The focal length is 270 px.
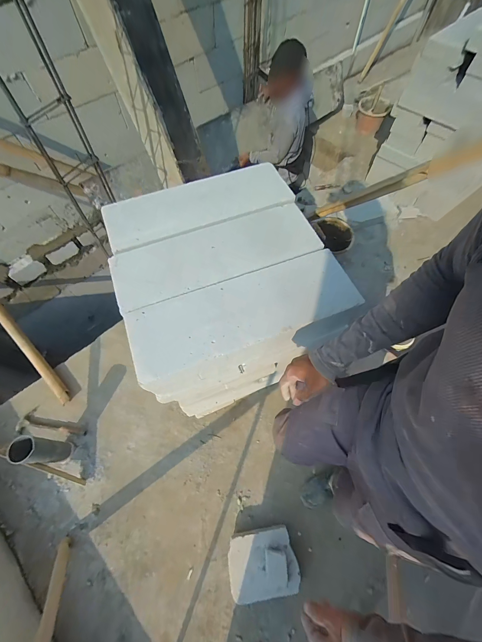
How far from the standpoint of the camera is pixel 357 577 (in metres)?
1.044

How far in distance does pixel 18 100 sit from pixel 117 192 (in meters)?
0.670

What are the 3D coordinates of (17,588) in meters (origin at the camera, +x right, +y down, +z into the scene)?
(-0.838, 1.004, 1.008)

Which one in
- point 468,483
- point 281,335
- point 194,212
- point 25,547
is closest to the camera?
point 468,483

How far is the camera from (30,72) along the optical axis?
1.315 meters

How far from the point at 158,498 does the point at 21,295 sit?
5.532 ft

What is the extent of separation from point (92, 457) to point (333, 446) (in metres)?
1.144

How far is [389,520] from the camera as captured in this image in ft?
1.578

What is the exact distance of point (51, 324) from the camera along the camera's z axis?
224.8 cm

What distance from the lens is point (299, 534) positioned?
3.644 ft

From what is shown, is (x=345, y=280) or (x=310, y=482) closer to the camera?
(x=345, y=280)

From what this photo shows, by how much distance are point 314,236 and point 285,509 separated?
113.0 centimetres

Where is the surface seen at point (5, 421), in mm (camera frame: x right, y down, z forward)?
(-1202, 513, 1373)

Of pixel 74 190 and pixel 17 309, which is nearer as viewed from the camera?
pixel 74 190

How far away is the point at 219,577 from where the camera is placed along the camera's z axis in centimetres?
105.8

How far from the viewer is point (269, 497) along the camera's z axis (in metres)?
1.186

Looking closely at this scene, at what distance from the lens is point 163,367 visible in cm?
62.5

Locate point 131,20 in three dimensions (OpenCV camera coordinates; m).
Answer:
(-0.371, -1.022, 0.913)

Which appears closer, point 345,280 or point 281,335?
point 281,335

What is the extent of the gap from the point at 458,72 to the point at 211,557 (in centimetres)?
294.6

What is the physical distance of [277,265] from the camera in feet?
2.458

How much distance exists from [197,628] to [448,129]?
305.3cm

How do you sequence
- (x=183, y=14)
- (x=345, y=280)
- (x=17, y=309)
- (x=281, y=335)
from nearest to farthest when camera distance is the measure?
(x=281, y=335) → (x=345, y=280) → (x=183, y=14) → (x=17, y=309)
